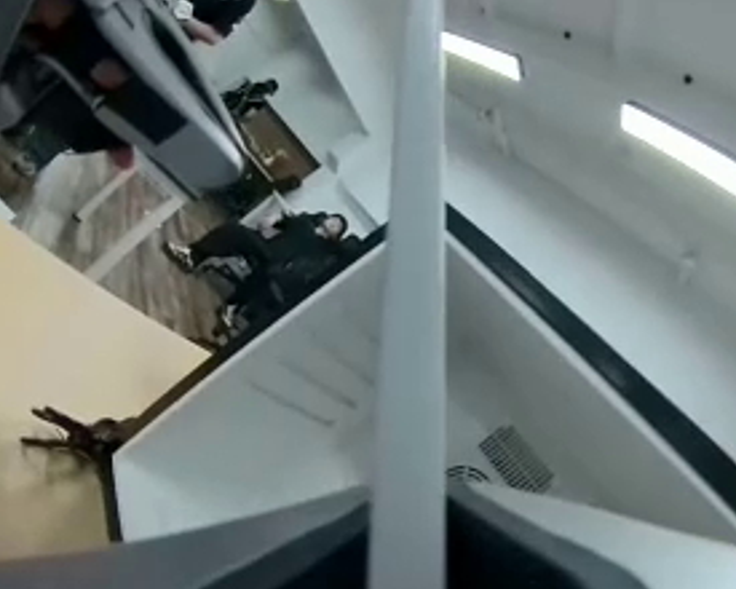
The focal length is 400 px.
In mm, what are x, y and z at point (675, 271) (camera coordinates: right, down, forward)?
(2432, -167, 2645)

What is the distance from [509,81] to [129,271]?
11.167 ft

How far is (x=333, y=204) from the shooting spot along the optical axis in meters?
4.69

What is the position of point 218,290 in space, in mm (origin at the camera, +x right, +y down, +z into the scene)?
(-1254, -28, 3355)

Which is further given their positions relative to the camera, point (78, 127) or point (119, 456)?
point (119, 456)

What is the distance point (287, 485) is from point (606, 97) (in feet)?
10.14

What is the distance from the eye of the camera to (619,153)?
265.5cm

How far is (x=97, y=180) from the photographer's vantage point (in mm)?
2525

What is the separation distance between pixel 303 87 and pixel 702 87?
4507 mm

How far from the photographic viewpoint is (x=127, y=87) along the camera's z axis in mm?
146

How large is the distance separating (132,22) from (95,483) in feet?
1.48

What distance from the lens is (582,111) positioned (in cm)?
272.7

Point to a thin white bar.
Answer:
(408, 389)

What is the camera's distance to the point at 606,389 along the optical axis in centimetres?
22.4

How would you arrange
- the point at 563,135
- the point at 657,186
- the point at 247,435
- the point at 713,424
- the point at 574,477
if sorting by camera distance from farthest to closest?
1. the point at 563,135
2. the point at 657,186
3. the point at 713,424
4. the point at 247,435
5. the point at 574,477

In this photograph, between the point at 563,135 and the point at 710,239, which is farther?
the point at 563,135

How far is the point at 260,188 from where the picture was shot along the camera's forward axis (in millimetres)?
4655

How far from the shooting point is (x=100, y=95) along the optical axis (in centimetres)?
14.6
